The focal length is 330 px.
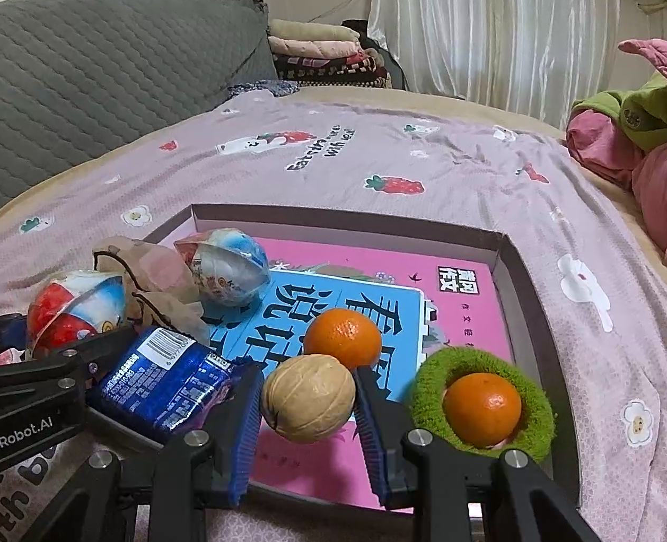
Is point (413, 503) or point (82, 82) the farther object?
point (82, 82)

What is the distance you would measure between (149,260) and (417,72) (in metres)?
2.66

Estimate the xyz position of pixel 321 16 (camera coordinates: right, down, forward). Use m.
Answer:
(-0.049, -2.057, 2.028)

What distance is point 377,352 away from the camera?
0.510 ft

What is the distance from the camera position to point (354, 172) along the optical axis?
1.438 feet

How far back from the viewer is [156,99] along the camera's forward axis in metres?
0.83

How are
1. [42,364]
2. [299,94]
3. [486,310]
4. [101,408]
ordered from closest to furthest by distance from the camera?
[42,364], [101,408], [486,310], [299,94]

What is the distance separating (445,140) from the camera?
1.889 feet

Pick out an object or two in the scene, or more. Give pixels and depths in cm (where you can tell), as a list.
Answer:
- blue snack packet (161, 385): 12.4 cm
- grey quilted headboard (47, 79)
- box (519, 292): 20.8 cm
- green ring (539, 416)
- beige pouch (153, 270): 16.3 cm
- walnut (307, 398): 9.6 cm

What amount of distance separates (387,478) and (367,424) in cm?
2.3

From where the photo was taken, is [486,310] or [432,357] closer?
[432,357]

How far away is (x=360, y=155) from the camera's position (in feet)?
1.62

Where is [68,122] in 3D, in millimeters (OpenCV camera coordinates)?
(-642, -386, 542)

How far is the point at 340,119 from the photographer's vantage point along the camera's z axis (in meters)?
0.70

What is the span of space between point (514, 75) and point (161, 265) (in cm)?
283.5

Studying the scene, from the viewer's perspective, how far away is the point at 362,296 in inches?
9.02

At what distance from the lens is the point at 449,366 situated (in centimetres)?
14.9

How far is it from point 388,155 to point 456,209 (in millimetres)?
185
